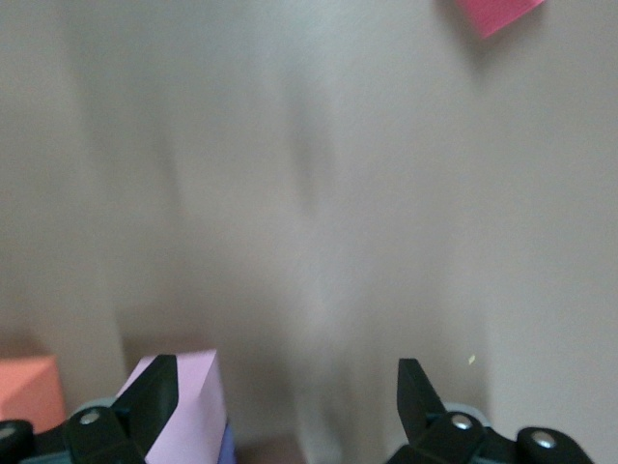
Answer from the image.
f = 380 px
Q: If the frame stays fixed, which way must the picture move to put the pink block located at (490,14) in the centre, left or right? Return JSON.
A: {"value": "left"}
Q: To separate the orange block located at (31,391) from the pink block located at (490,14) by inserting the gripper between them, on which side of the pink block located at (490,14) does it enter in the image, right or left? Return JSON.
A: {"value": "left"}
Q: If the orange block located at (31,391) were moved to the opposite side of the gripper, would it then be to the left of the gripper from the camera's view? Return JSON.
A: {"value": "no"}
